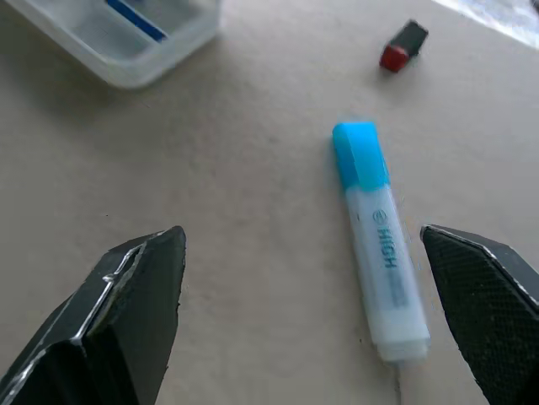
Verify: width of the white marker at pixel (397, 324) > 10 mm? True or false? True
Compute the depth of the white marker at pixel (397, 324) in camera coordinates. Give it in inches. Estimated at 5.7 in.
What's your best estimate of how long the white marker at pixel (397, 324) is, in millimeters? It comes to about 120 mm.
